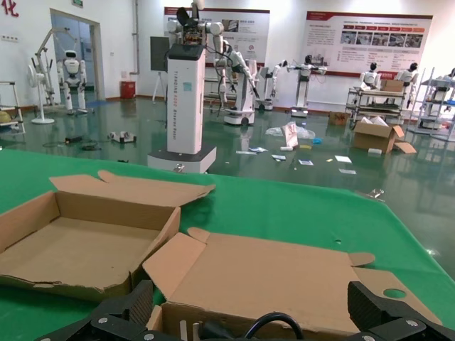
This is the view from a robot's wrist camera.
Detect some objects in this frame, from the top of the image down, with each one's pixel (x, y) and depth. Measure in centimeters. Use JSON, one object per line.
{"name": "red and white poster", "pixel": [246, 30], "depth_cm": 682.2}
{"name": "red and white poster", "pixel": [346, 44], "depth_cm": 652.8}
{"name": "white mobile robot", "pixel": [305, 69], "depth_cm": 675.9}
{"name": "white humanoid robot", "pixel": [76, 69], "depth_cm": 558.7}
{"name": "white humanoid robot", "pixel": [409, 76], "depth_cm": 610.3}
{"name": "white standing fan", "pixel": [35, 79], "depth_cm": 497.6}
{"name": "white humanoid robot", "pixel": [370, 79], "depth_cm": 636.4}
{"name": "red box", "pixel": [128, 88], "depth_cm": 699.6}
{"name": "white humanoid robot", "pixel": [266, 103], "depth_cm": 714.8}
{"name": "metal cart", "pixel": [362, 108], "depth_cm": 622.3}
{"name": "white humanoid robot", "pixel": [242, 113], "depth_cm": 584.8}
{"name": "metal cart", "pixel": [18, 123], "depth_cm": 425.3}
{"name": "metal cart", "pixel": [428, 125], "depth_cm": 598.6}
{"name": "clear plastic bag", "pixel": [303, 133], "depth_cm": 498.2}
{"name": "open cardboard box", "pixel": [367, 136], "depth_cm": 464.2}
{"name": "white mobile robot", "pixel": [124, 137], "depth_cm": 405.9}
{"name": "white humanoid robot", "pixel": [185, 150], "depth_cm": 269.5}
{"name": "open cardboard box", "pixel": [90, 239], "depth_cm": 47.0}
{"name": "open cardboard box", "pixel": [232, 281], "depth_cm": 35.0}

